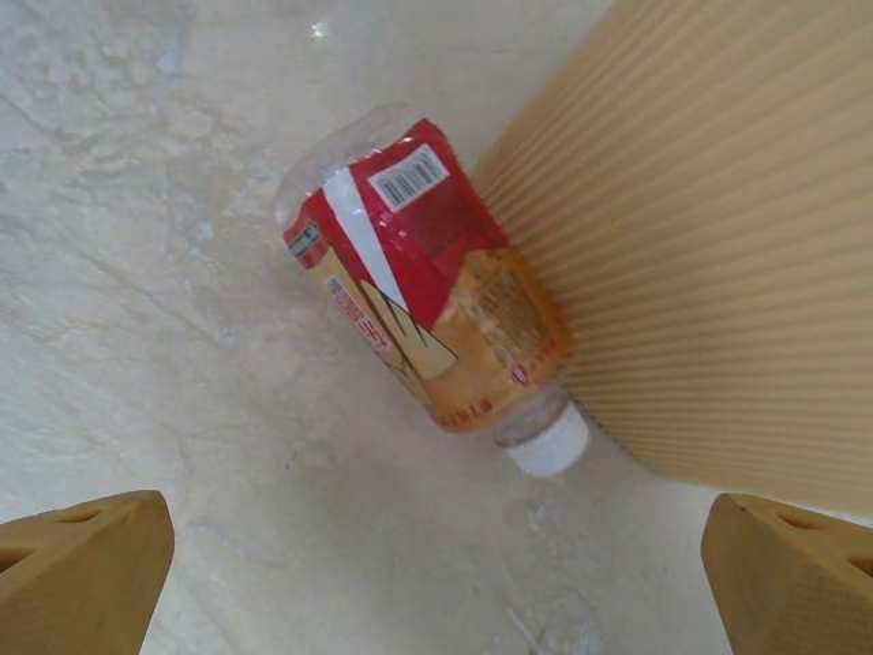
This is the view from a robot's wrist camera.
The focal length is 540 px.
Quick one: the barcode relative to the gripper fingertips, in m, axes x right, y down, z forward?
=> -0.007, -0.076, 0.063
